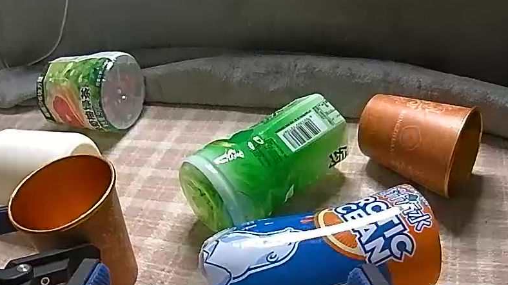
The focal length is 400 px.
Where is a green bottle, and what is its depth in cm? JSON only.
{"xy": [235, 180], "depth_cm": 24.8}
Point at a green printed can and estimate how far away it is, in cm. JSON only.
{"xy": [92, 90], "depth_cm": 36.7}
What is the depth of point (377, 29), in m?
0.343
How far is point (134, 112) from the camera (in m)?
0.423
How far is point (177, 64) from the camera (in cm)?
42.2
